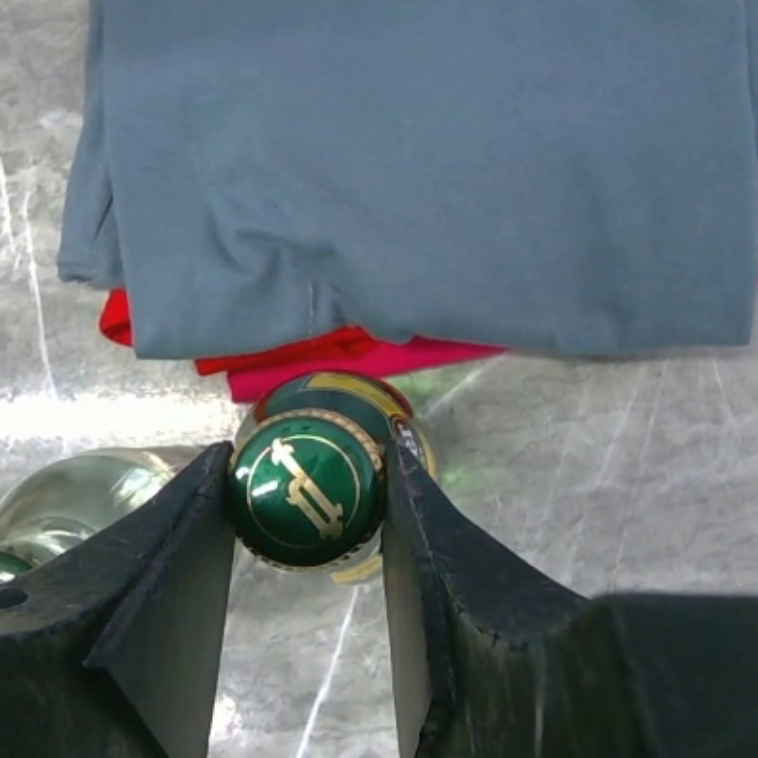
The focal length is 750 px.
<question>How far does the hand need to go straight ahead to be even with the beverage bottle at column 79, row 494?</question>
<answer>1.5 centimetres</answer>
<question>Quick one: lateral offset from the jaws to the green-capped bottle at column 309, row 494?</question>
<answer>0.1 centimetres to the right</answer>
<question>What's the remaining forward stroke to the grey cloth at column 500, row 131?</question>
<answer>15.4 centimetres</answer>
